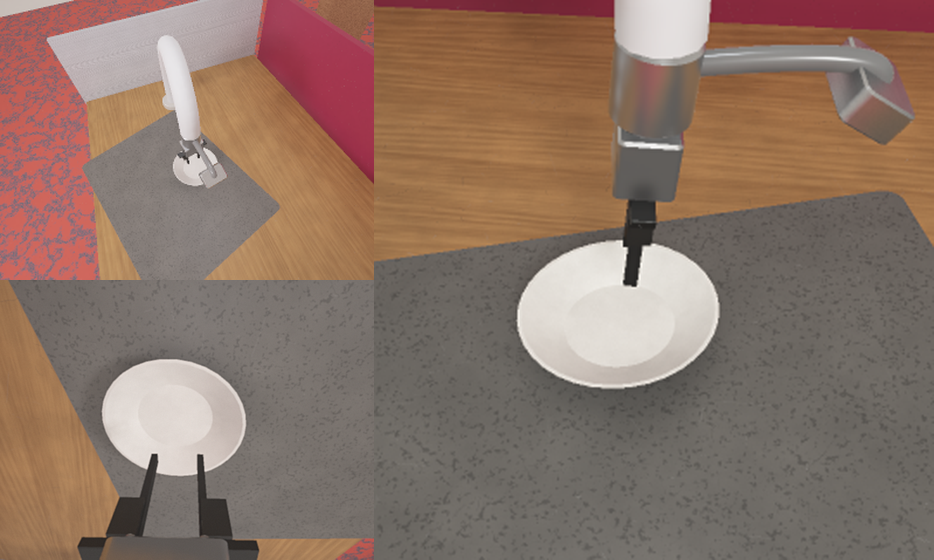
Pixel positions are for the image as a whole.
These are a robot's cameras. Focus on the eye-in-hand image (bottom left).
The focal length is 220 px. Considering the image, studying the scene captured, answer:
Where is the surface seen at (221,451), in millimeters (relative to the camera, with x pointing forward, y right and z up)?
(250, 39, -36)

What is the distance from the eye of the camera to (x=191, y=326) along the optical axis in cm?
19.0

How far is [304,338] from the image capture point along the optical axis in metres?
0.190

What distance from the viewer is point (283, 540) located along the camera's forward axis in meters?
0.384

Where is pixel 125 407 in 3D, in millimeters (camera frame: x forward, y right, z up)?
(231, -64, 13)

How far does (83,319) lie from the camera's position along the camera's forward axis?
0.633ft

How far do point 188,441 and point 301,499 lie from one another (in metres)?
0.194

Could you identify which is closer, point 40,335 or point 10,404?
point 40,335

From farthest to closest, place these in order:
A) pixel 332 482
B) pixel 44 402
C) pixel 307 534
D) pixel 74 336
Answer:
pixel 307 534 → pixel 332 482 → pixel 44 402 → pixel 74 336

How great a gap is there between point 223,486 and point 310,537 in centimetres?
19.7

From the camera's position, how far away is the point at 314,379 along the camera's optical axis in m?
0.211

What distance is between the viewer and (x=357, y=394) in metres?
0.216

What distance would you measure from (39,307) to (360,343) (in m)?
0.278

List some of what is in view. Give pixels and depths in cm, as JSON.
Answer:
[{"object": "plate", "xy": [174, 416], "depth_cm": 24.2}]

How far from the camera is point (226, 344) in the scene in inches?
7.76

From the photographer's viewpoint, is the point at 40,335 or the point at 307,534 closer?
the point at 40,335

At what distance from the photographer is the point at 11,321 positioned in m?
0.198
